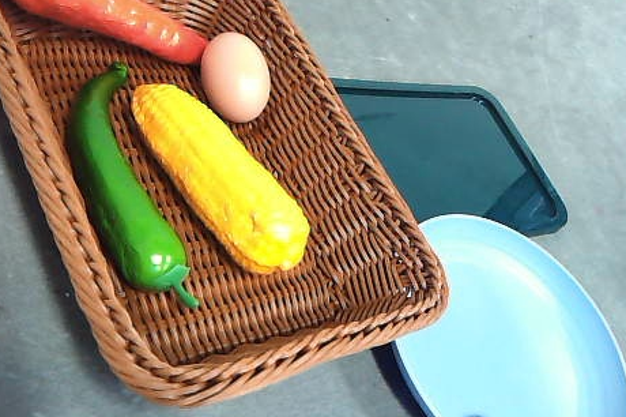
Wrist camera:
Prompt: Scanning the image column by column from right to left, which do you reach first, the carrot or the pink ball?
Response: the pink ball

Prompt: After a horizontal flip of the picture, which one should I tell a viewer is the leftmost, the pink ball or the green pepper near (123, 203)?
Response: the pink ball

